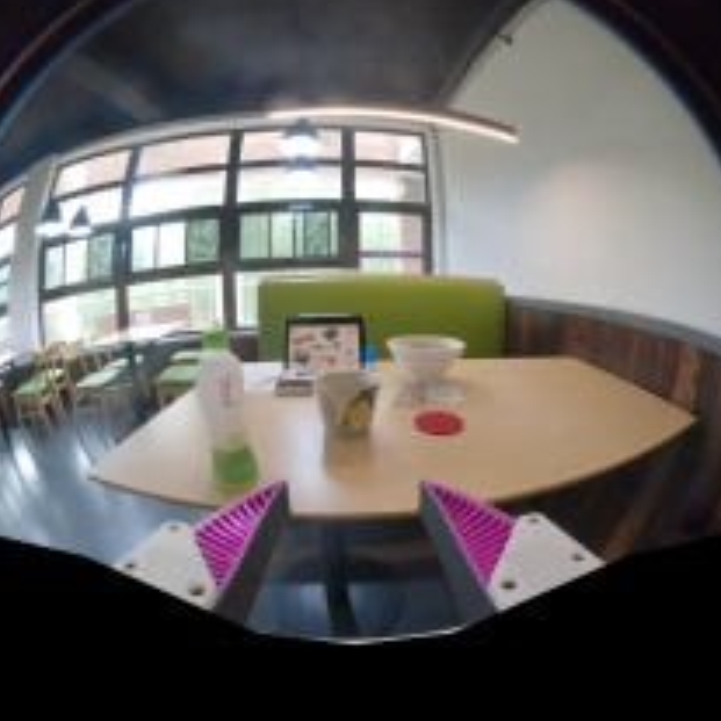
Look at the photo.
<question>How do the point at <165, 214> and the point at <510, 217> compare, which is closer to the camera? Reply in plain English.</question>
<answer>That would be the point at <510, 217>.</answer>
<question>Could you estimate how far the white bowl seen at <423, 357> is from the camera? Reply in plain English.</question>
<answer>Close to 27.1 in.</answer>
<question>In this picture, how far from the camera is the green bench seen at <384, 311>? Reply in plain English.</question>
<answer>Close to 58.9 in.</answer>
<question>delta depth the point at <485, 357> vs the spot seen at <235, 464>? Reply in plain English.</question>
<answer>The point at <485, 357> is farther by 50.6 in.</answer>
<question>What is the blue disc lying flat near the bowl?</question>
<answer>The flat disc near the bowl is red, not blue.</answer>
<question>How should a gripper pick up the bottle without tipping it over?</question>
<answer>Grip it gently around the middle of its body and lift it straight up, keeping it upright.</answer>
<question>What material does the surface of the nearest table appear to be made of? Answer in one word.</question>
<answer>Wood</answer>
